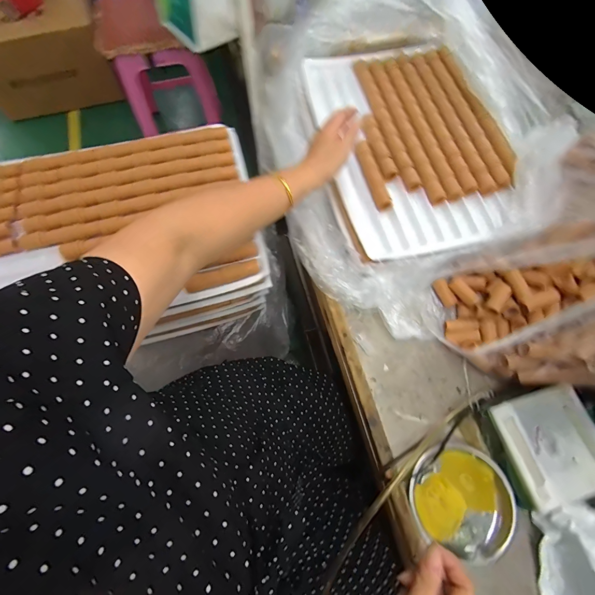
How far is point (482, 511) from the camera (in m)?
0.38
